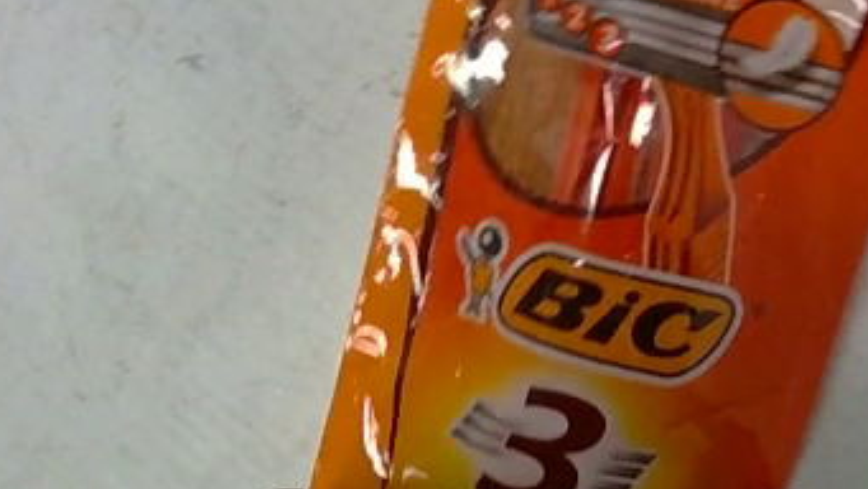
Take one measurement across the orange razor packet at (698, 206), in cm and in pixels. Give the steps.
True size ≈ 6.7 cm
Opposite edges: (402, 109), (862, 260)
Apparent size = √((862 − 402)² + (260 − 109)²) = 484 px
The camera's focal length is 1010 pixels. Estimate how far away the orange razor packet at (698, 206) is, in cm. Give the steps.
Distance = focal length × true size / apparent size = 1010 × 6.7 / 484 = 14.0 cm
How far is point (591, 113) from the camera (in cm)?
13.2
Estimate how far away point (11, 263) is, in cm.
20.3
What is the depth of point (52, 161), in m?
0.196
